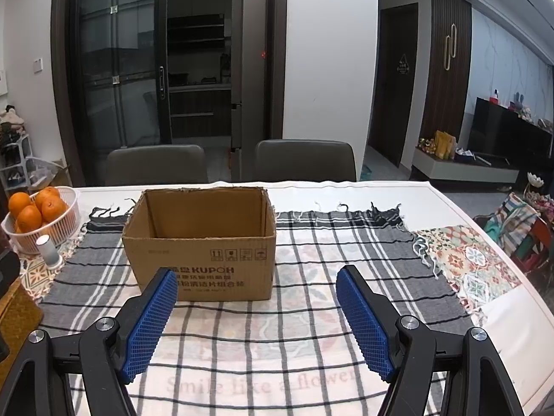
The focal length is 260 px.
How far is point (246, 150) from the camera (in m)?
1.909
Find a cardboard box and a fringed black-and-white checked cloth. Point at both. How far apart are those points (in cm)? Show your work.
Cardboard box: at (179, 225), depth: about 51.7 cm
Fringed black-and-white checked cloth: at (274, 379), depth: about 31.3 cm
Offset across the image: about 27.3 cm
Depth offset = 51.7 - 31.3 = 20.4 cm
Straight-line distance = sqrt(offset across the image^2 + depth offset^2) = sqrt(27.3^2 + 20.4^2) = 34.1 cm
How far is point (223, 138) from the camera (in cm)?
353.6
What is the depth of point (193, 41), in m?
3.068
